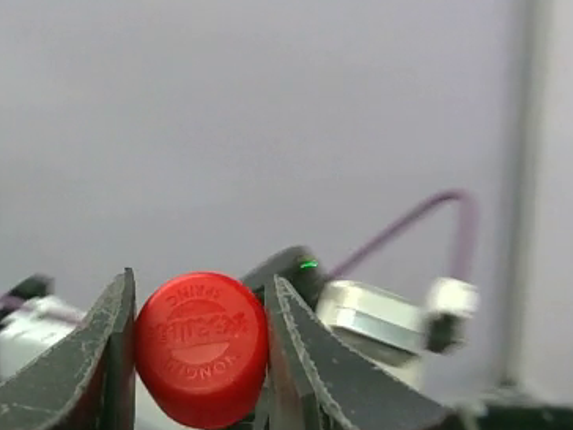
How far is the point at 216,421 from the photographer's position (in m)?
0.116

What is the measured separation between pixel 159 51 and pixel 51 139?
0.591ft

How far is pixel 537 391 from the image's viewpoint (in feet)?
3.563

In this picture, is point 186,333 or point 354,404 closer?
point 354,404

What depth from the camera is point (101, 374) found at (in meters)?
0.087

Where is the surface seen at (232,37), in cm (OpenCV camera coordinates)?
(-7.2, -23.4, 80.3)

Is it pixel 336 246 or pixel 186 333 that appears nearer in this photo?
pixel 186 333

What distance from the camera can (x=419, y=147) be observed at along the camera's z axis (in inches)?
37.57

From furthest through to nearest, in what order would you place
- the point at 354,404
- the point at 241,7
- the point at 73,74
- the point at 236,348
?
1. the point at 241,7
2. the point at 73,74
3. the point at 236,348
4. the point at 354,404

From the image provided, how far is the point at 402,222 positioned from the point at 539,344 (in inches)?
12.79

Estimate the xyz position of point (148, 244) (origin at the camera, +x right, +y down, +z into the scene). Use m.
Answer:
(-0.194, 0.042, 0.853)

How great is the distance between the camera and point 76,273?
0.829 meters

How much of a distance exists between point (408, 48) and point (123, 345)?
85.9 centimetres

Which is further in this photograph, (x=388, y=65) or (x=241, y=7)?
(x=388, y=65)

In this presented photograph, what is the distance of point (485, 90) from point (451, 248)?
254 millimetres

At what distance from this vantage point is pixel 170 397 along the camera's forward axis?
0.260ft

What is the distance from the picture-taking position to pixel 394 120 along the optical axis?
925 mm

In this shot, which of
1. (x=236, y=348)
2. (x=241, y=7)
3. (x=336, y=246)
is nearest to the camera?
(x=236, y=348)

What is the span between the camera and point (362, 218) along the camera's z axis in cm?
96.0

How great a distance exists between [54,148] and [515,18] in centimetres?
68.8

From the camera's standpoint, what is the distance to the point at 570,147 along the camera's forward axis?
3.055ft

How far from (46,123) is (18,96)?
4.7 cm

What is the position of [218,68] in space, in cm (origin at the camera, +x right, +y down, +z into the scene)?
(-9.1, -19.4, 80.9)
